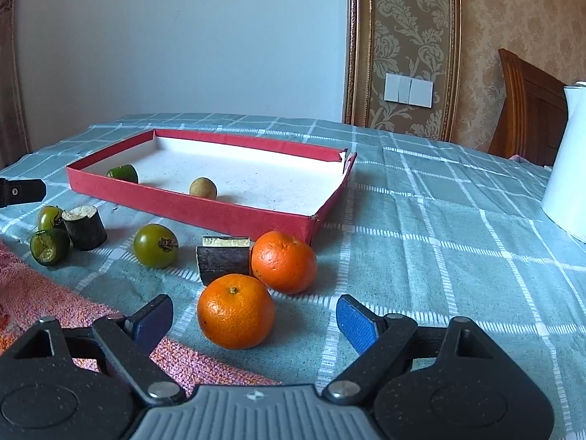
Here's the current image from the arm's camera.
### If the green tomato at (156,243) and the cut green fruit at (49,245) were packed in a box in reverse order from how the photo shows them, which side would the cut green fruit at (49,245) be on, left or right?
right

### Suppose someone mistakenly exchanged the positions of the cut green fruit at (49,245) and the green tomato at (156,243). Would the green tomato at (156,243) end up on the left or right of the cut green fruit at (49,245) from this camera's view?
left

